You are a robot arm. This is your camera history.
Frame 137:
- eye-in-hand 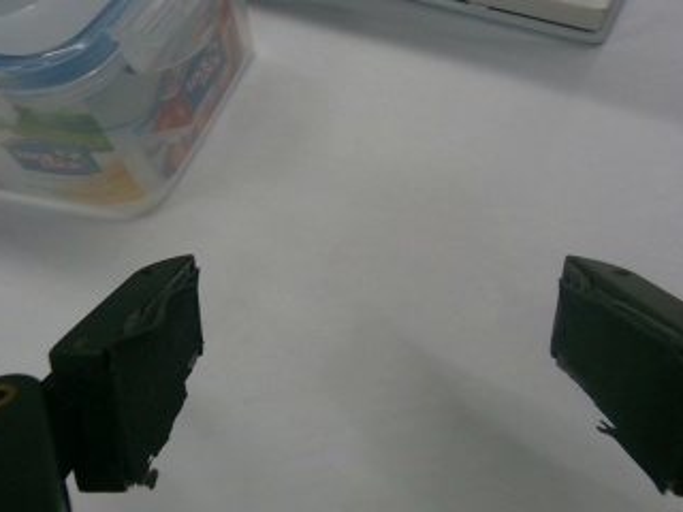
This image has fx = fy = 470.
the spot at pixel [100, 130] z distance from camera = 15.0cm
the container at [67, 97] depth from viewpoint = 13.7cm
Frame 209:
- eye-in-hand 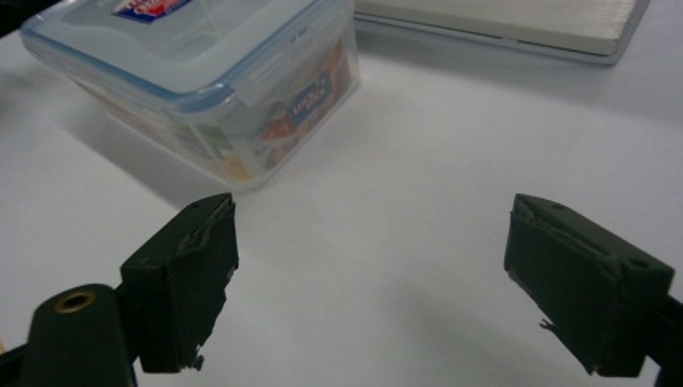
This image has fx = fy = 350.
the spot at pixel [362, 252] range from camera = 16.2cm
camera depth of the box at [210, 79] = 14.7cm
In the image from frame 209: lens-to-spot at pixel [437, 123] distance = 19.9cm
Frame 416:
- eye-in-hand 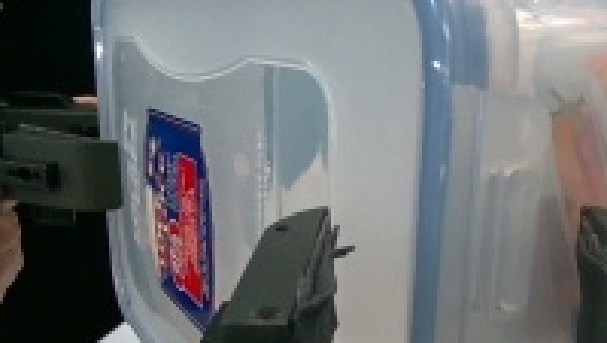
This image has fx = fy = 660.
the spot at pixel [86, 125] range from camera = 29.2cm
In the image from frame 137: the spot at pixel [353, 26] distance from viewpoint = 23.1cm
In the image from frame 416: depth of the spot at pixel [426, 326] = 8.5cm
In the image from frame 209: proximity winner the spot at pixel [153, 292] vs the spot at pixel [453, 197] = The spot at pixel [153, 292]
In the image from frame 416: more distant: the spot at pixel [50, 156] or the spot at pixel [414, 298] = The spot at pixel [50, 156]
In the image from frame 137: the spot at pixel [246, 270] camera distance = 16.1cm
